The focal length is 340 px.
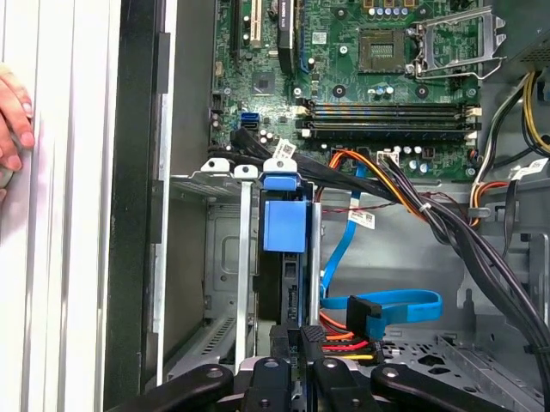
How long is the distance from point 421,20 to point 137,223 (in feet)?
1.02

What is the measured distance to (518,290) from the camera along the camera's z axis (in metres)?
0.21

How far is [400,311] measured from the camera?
0.16m

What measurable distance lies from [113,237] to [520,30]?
1.069 feet

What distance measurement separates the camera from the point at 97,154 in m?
0.36

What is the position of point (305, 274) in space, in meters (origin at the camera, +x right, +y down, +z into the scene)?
(0.017, 0.034, 0.183)

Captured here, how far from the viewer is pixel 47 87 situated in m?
0.36

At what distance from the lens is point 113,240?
16.6 cm

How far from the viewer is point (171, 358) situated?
8.41 inches

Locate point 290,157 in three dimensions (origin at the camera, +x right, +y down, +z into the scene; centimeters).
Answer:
(1.3, -3.9, 24.9)

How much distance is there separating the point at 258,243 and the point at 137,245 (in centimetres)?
6.1

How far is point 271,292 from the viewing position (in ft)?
0.59

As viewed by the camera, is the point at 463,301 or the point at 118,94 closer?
the point at 118,94

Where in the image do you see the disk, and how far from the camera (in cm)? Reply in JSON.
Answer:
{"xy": [284, 225], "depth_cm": 17.7}

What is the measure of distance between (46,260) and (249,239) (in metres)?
0.29

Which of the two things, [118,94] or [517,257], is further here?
[517,257]

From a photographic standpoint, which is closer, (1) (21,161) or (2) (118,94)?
(2) (118,94)

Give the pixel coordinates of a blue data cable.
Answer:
(387, 304)

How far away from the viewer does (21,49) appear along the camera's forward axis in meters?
0.37
